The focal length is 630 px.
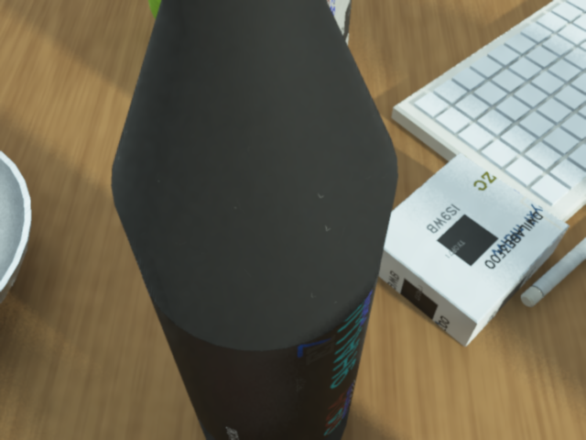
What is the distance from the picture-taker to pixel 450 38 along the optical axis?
484 mm

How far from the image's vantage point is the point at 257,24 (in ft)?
0.37

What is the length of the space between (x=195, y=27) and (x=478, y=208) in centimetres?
26.8

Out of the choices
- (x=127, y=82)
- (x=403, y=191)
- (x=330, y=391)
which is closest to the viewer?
(x=330, y=391)

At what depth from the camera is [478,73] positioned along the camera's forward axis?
1.441 feet

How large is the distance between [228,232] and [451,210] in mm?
238

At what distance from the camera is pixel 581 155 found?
392 millimetres

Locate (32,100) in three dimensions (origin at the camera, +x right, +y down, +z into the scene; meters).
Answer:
(-0.185, -0.085, 0.446)

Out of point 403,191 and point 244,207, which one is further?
point 403,191

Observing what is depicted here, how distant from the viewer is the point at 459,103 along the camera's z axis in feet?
1.38

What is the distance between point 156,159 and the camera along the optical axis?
0.14 meters

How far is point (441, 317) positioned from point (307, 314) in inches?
7.50

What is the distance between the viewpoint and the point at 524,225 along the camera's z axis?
346 mm

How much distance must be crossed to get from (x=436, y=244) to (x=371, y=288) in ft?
0.53

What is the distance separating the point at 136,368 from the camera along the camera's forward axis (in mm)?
330

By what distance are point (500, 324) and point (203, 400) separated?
0.19 metres

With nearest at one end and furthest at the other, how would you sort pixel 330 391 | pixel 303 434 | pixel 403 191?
pixel 330 391 → pixel 303 434 → pixel 403 191

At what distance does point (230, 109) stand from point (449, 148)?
11.88 inches

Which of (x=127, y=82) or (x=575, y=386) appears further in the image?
(x=127, y=82)

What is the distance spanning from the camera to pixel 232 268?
143 millimetres

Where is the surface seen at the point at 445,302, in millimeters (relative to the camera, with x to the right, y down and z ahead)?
(78, 42, 323)

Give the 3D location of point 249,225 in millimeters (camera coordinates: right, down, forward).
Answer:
(-9, 1, 137)
